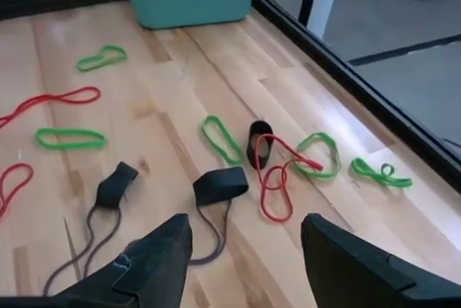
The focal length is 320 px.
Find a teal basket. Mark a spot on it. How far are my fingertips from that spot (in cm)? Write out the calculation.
Where the fingertips would meet: pixel (251, 231), depth ≈ 10.9 cm
Teal basket: pixel (160, 14), depth ≈ 46.0 cm
Ahead = object depth - fingertip depth = 46.0 - 10.9 = 35.1 cm
Right of the fingertips ≈ -9.8 cm
Down from the fingertips ≈ -25.2 cm
Straight-line distance = sqrt(ahead^2 + right^2 + down^2) = sqrt(35.1^2 + (-9.8)^2 + (-25.2)^2) = 44.3 cm
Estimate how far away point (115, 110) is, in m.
0.372
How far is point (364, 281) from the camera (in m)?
0.070
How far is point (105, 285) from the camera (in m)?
0.060
